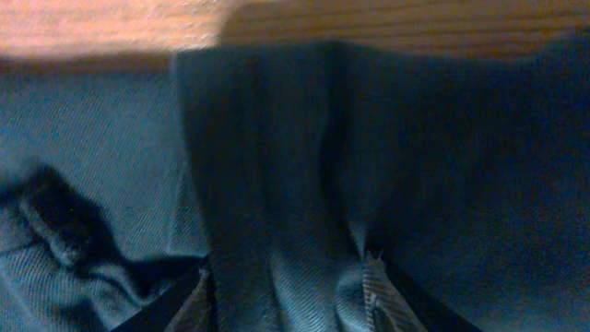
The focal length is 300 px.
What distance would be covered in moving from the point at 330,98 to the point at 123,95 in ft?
0.206

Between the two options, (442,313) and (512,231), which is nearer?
(442,313)

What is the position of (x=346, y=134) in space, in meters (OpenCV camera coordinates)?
(0.016, -0.009, 0.092)

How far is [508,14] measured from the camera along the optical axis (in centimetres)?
9.2

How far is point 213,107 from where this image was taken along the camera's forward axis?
90 mm

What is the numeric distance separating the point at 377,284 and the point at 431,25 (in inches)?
3.17

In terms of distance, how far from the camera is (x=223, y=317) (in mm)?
97

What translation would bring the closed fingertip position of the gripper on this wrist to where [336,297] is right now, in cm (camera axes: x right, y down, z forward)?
(1.4, 0.8, 0.2)

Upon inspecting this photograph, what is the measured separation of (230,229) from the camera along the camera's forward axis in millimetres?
94

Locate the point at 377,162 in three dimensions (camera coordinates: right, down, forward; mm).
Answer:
(26, -1, 93)

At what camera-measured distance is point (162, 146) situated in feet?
0.304

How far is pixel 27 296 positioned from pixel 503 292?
152 millimetres

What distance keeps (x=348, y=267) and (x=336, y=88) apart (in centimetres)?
5.6

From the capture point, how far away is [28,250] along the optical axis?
0.292 feet

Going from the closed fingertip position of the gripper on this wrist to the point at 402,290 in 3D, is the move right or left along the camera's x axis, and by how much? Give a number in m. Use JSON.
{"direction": "right", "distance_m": 0.026}

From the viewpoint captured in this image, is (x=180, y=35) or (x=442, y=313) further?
(x=180, y=35)

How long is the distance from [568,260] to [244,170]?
10.8 cm

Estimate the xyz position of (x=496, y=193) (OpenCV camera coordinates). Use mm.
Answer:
(65, 9, 94)

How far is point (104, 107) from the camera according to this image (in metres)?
0.091

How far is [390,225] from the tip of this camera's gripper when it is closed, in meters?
0.035

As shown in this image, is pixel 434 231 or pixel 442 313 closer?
pixel 442 313

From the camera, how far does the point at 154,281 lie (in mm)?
100

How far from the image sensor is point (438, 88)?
0.090 m

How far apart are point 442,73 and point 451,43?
14mm
